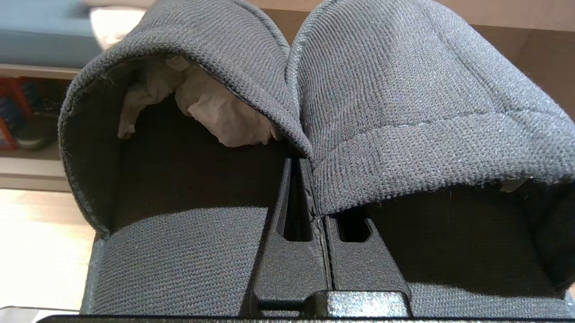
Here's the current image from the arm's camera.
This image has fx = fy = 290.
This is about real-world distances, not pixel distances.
The segment joining pixel (21, 248) and pixel (26, 124) has a length of 44.2 centimetres.
The camera is separated from pixel (21, 248) by 79.3 centimetres.
The estimated depth of pixel (16, 231) from the camera is 83.2 centimetres.
Pixel (44, 208) and pixel (78, 242) sit about 19.5 centimetres from each other.
As the crow flies, pixel (59, 256) to pixel (16, 231) is 17.7 centimetres.
